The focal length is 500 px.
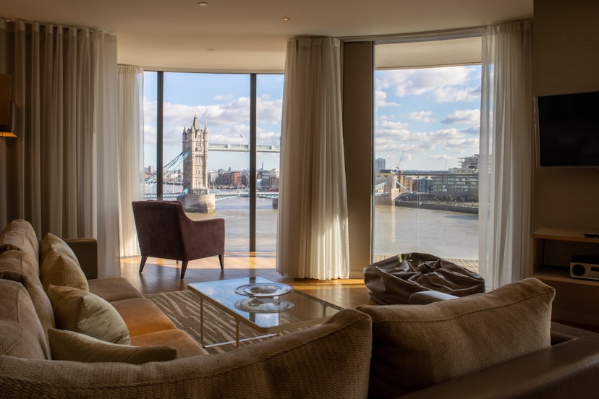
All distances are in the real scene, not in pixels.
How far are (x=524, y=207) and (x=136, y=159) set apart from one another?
16.0 ft

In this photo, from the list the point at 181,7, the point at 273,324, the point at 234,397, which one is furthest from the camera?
the point at 181,7

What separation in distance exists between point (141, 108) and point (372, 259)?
3.76 m

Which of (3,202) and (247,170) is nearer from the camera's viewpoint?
(3,202)

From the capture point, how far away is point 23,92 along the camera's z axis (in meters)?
4.65

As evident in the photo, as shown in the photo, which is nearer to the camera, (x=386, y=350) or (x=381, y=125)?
(x=386, y=350)

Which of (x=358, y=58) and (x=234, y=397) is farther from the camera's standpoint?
(x=358, y=58)

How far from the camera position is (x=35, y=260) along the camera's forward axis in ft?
7.64

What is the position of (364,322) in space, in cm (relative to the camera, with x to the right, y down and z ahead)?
(13, 25, 102)

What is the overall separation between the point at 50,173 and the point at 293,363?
15.0ft

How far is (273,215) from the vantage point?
23.2ft

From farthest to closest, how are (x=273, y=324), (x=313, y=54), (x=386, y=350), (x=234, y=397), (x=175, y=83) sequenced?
(x=175, y=83) > (x=313, y=54) > (x=273, y=324) > (x=386, y=350) > (x=234, y=397)

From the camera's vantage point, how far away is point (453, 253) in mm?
5313

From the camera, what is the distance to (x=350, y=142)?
5441 millimetres

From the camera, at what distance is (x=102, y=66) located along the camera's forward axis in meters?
5.05

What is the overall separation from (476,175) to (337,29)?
82.1 inches

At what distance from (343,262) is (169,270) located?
207 centimetres

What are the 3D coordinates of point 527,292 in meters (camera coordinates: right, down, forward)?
(0.61, 0.25, 1.33)

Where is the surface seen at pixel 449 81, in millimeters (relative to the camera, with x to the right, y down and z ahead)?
(1628, -1284, 5350)

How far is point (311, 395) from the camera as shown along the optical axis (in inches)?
36.4

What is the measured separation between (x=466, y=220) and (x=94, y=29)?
431cm

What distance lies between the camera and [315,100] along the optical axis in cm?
529

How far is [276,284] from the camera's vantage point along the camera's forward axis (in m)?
3.36
